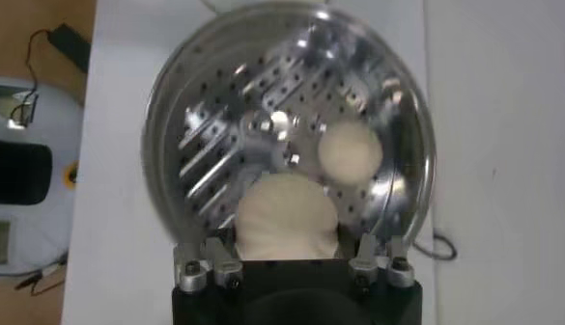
further back: point column 348, row 138 or point column 104, row 144:
point column 104, row 144
farther-by point column 553, row 60 vs point column 184, row 300:
521 millimetres
distance point column 324, row 211 to point column 494, row 317:
535 millimetres
depth to point column 494, row 317:
567 millimetres
3D dist point column 348, row 138 to point column 494, row 148:
413 millimetres
point column 324, row 211 camera range:
241 millimetres
point column 494, row 148 observed depth:
610 millimetres
direct distance point column 184, row 300–point column 104, row 144:
420 millimetres
